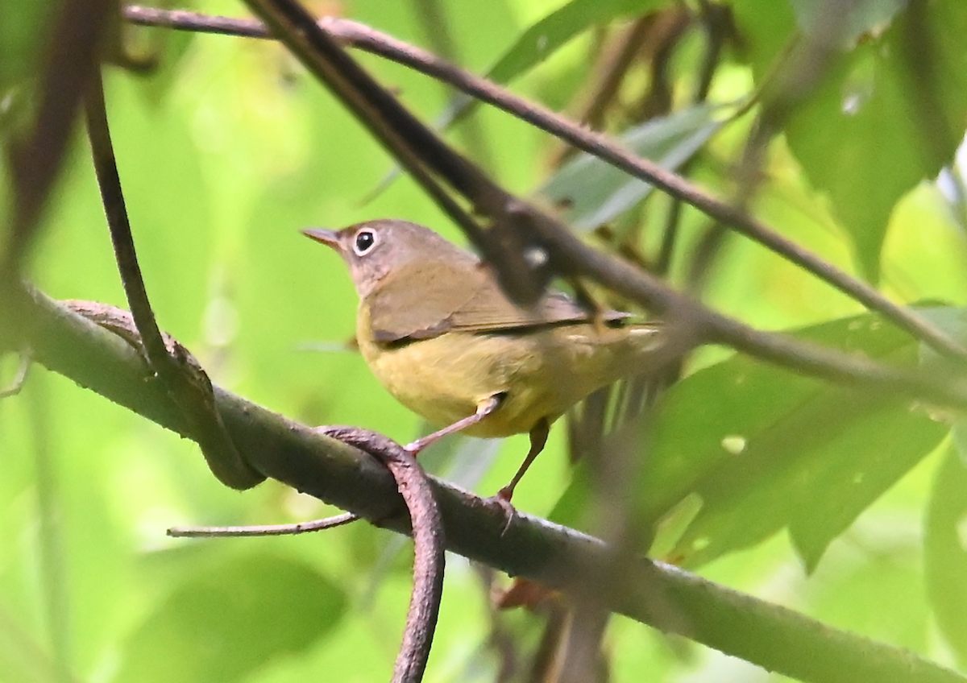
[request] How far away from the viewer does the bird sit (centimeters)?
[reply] Approx. 61.3 centimeters
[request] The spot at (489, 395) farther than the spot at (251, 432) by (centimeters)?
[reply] Approx. 20.4 centimeters
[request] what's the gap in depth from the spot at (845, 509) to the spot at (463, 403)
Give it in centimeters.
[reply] Approx. 14.0 centimeters
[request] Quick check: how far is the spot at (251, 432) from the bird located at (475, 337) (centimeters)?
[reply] Approx. 23.9 centimeters
